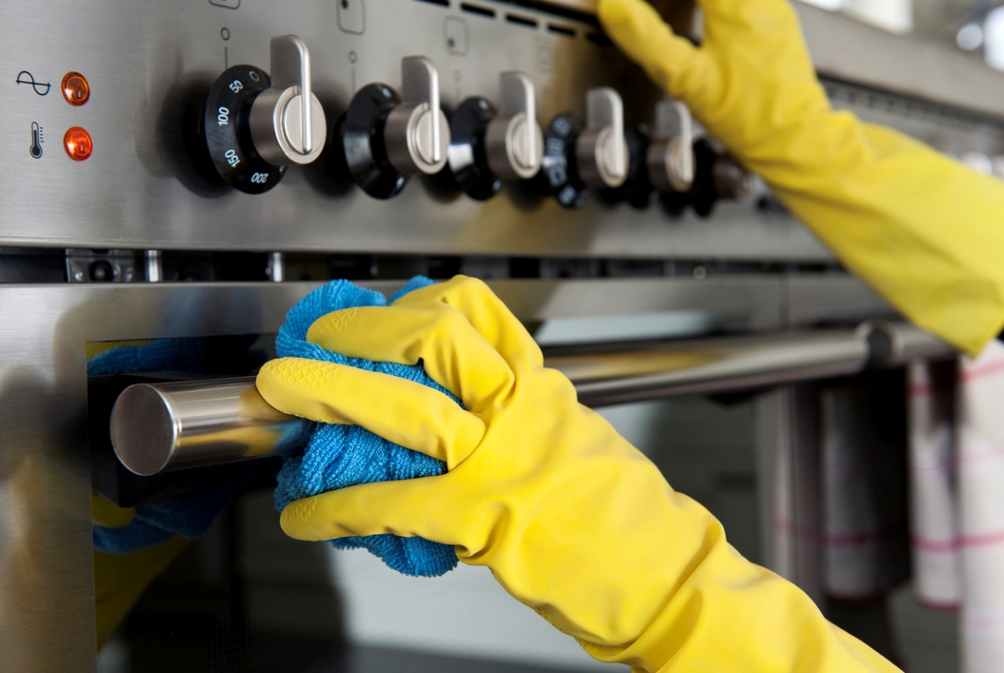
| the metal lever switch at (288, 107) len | 5.1 cm |
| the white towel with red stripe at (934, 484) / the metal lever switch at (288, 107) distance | 65.0 cm |
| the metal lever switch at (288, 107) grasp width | 2.8 cm |
